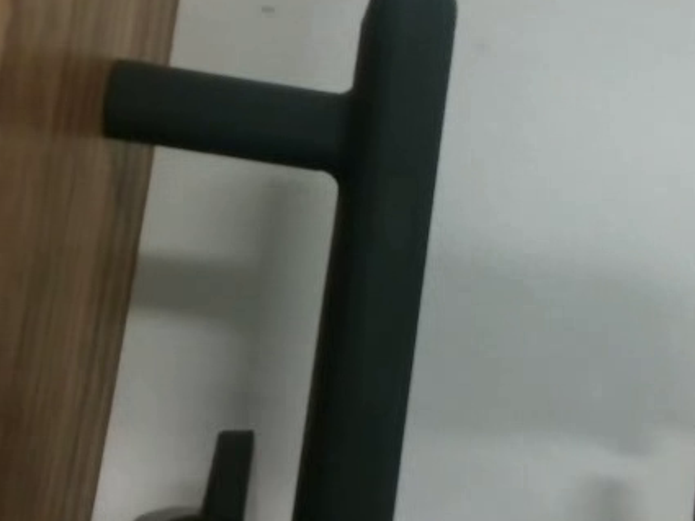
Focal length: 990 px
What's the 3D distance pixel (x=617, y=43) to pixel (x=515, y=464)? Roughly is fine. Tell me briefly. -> Just about 4 inches.
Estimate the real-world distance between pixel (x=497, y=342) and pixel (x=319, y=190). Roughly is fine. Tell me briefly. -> About 2 inches, straight-line.
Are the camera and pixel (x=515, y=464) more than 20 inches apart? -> No.
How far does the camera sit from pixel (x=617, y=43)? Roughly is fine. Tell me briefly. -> Close to 10 inches.
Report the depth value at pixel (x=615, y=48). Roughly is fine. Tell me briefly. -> Estimated at 10 inches.
